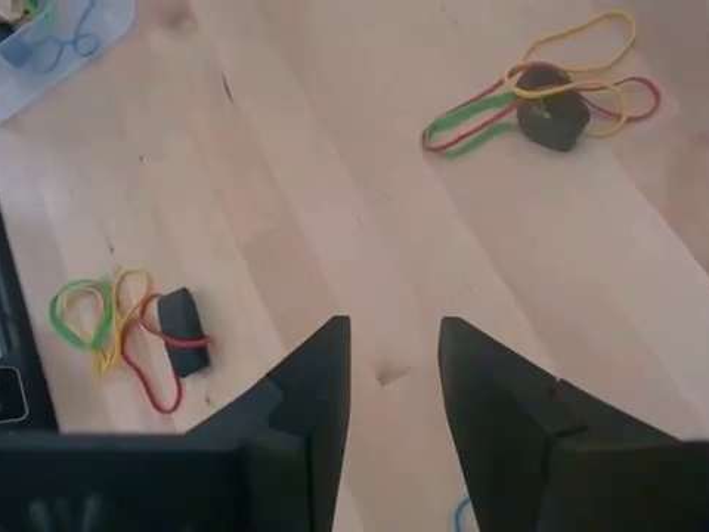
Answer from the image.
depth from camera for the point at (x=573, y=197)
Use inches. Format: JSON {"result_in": 11.2}
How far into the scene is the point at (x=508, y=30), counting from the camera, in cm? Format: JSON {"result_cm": 31.5}
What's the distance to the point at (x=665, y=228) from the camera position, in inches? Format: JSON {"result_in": 10.5}
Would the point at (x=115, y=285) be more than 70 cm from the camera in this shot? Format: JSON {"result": false}
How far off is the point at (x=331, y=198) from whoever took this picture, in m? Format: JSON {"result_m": 0.326}
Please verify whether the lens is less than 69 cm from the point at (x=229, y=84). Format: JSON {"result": true}
